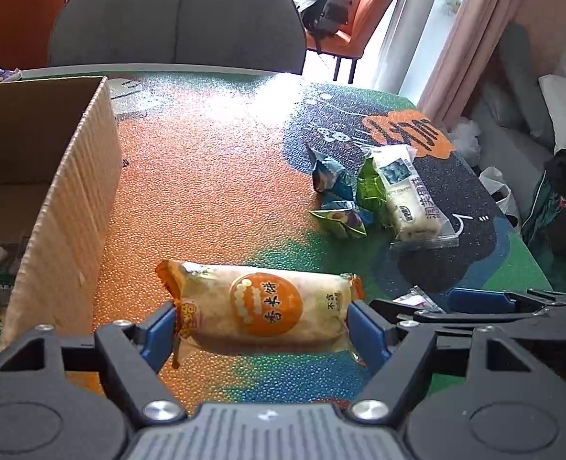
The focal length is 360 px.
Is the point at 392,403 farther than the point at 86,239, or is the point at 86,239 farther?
the point at 86,239

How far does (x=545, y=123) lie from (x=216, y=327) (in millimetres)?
2024

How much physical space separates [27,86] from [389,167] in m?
0.32

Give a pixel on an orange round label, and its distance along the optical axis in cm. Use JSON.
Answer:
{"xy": [264, 309], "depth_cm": 13.6}

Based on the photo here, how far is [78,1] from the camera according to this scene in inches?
17.64

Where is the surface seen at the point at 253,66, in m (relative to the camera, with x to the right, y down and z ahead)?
(-0.051, -0.298, 0.601)

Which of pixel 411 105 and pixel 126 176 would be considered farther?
pixel 411 105

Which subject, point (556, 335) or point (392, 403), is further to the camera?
point (556, 335)

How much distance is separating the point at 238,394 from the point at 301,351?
0.238 feet

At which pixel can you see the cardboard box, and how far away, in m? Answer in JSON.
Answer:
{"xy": [80, 189], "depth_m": 0.154}

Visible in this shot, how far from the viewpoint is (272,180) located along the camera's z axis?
0.32m

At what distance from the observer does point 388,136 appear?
433 millimetres

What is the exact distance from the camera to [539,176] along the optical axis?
1.32 meters

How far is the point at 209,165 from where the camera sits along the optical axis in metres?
0.32

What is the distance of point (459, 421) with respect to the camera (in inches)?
2.06

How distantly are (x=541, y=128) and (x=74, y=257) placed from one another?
2.05 m

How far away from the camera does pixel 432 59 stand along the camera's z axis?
1633 mm

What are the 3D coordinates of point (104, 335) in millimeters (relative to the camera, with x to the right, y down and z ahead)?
(-47, 29, 84)

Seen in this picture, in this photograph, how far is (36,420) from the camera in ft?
0.15
